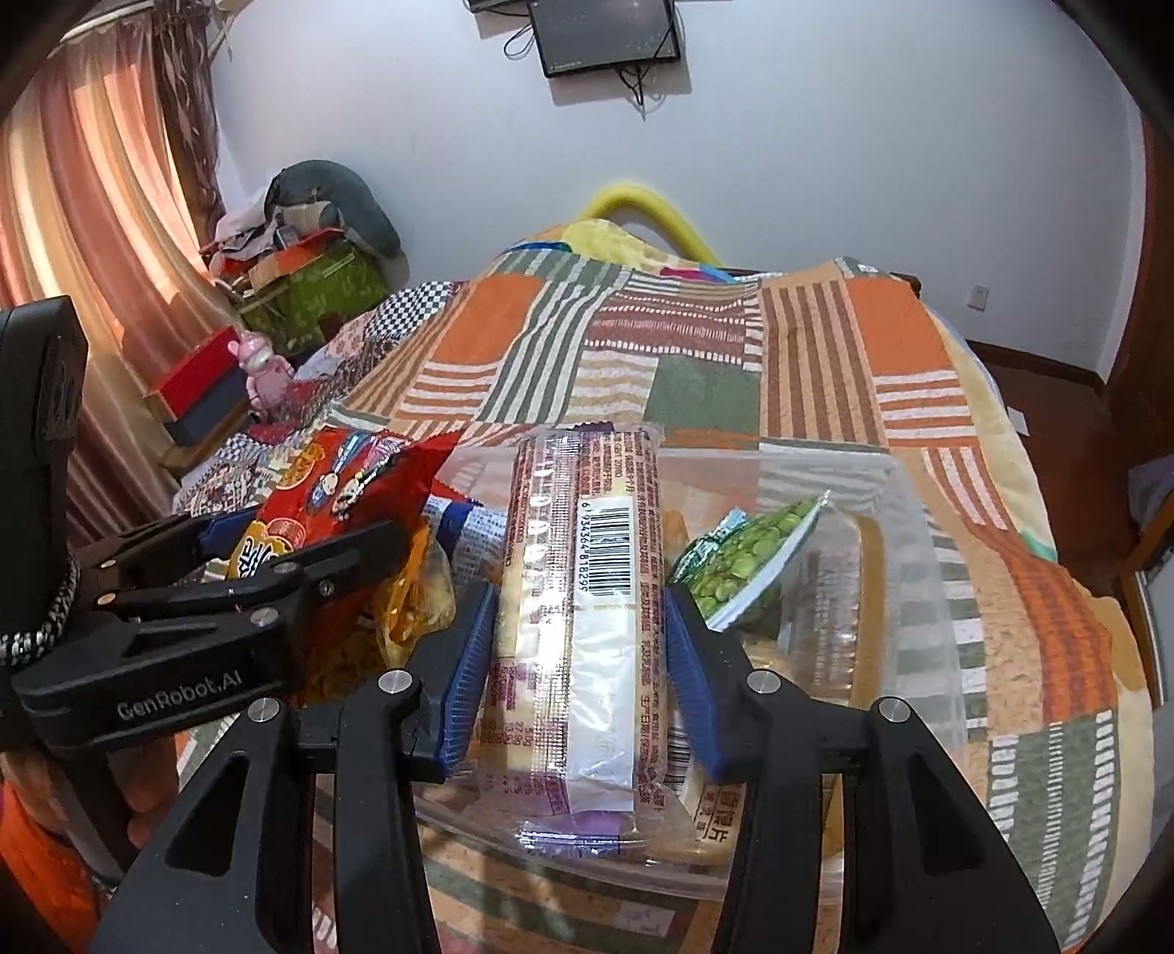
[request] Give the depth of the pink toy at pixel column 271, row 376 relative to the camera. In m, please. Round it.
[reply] Roughly 0.86 m from the viewpoint.
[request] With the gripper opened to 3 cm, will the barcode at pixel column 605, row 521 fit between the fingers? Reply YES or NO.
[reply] YES
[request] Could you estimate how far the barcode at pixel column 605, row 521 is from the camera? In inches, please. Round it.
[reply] 5 in.
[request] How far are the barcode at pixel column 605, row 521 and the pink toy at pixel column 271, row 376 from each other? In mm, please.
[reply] That's roughly 1061 mm.
